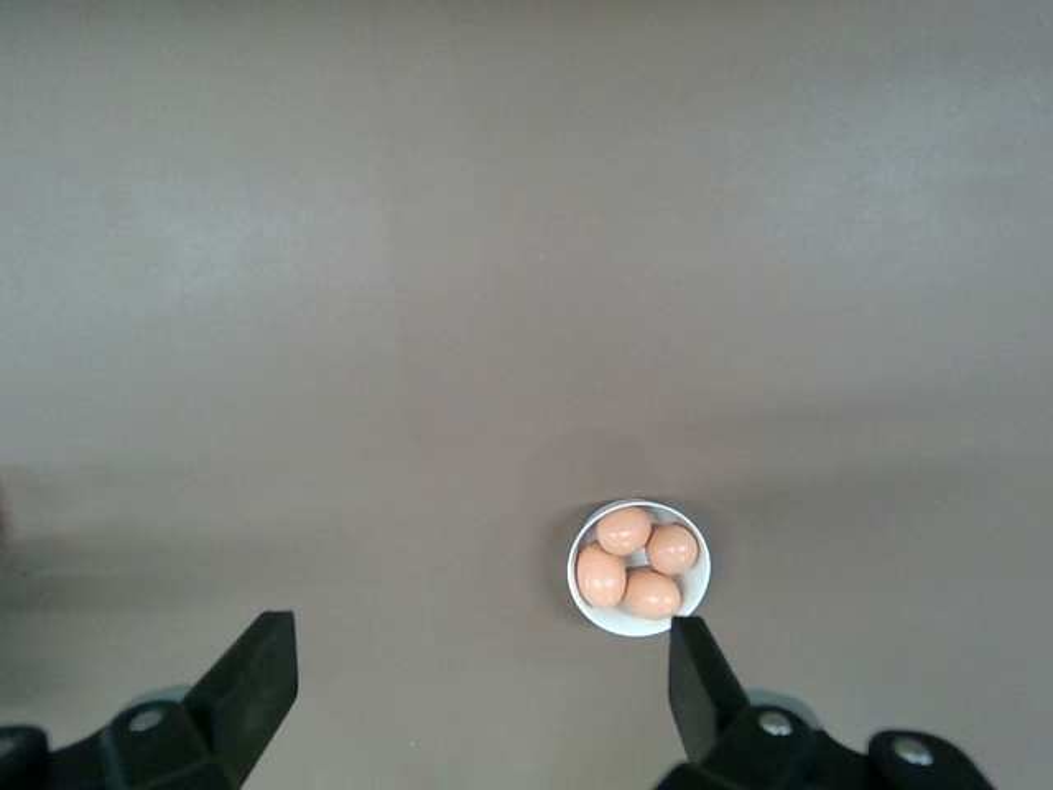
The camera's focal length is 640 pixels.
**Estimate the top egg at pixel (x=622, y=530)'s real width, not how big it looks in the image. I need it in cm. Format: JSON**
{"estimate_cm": 4.6}

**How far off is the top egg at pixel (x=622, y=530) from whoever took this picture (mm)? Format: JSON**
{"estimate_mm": 514}

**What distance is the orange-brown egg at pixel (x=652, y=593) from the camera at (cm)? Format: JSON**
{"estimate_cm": 52.1}

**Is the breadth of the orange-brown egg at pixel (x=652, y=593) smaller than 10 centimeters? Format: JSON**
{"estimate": true}

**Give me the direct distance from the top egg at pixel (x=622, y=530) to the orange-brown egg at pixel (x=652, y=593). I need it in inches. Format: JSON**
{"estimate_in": 2.3}

